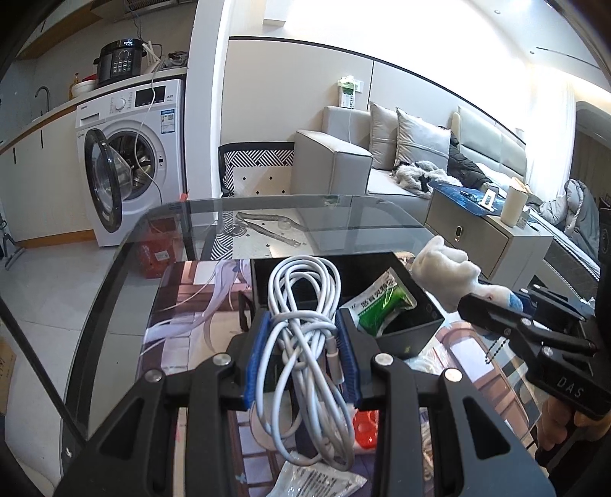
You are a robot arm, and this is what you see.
Judging by eye, the spot at (383,194) is 105.5 centimeters from the camera.
The depth of the spot at (168,109) is 75.9 centimeters.
The 3D distance between the spot at (416,242) and the spot at (372,150) comes to 118.0 centimeters.
In camera coordinates, the spot at (372,150) has a depth of 142.3 centimeters.
Relative to the camera, the spot at (373,108) sits at a depth of 130.1 centimeters.
